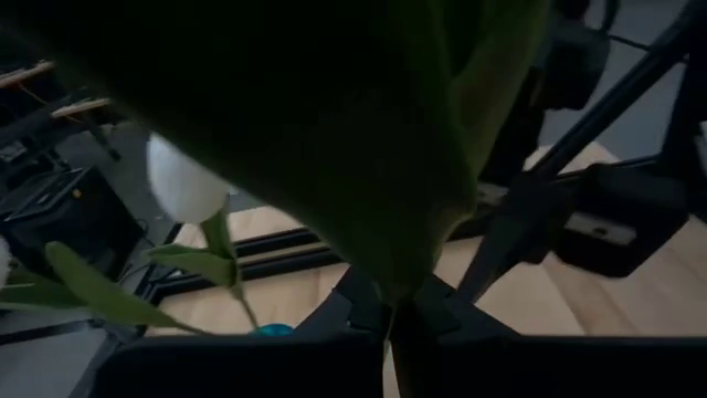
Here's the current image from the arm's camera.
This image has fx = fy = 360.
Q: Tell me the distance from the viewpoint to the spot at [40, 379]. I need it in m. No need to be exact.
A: Roughly 1.52 meters
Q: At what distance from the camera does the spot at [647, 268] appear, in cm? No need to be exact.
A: Roughly 38 centimeters
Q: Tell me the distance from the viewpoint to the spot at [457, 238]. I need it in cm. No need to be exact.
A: Roughly 48 centimeters
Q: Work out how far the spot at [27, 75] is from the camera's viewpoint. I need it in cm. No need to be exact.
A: Roughly 277 centimeters
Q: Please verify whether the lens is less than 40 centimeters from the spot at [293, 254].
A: No
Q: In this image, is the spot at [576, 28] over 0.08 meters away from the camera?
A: Yes
